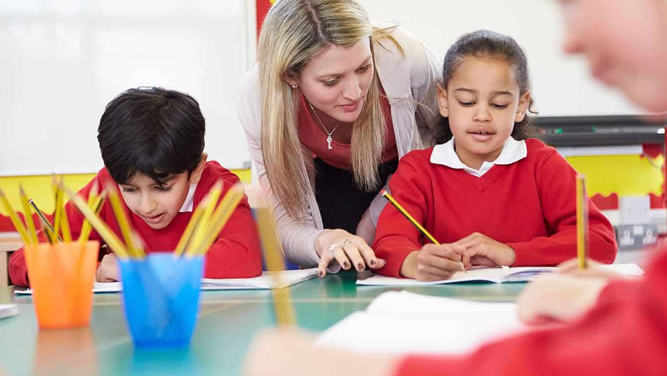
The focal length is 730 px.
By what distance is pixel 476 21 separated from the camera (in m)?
3.37

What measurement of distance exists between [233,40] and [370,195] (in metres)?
1.57

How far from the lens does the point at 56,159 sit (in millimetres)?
3172

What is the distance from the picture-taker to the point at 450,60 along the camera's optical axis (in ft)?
5.78

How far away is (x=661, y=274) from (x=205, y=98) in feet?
10.2

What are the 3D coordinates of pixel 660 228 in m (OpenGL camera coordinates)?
(1.48, -0.18, -3.29)

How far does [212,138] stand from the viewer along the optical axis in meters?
3.30

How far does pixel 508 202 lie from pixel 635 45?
1340 millimetres

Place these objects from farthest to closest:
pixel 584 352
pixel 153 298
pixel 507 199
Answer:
pixel 507 199
pixel 153 298
pixel 584 352

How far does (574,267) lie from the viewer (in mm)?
553

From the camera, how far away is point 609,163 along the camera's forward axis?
339 cm

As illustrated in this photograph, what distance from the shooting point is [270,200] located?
69.9 inches

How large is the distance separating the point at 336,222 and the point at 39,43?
185 cm

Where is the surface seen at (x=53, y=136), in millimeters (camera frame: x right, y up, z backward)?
(-1199, 219, -3170)

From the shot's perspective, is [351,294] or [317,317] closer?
[317,317]

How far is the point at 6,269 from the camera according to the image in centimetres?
265

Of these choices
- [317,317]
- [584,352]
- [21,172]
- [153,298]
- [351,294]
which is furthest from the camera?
[21,172]

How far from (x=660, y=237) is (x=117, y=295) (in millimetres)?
2730

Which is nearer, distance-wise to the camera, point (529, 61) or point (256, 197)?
point (256, 197)

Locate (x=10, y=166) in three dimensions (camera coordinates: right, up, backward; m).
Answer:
(-1.37, 0.09, -3.15)

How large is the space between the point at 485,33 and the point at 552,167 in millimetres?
373

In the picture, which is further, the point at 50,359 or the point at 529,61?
the point at 529,61

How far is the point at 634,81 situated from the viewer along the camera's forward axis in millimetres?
340
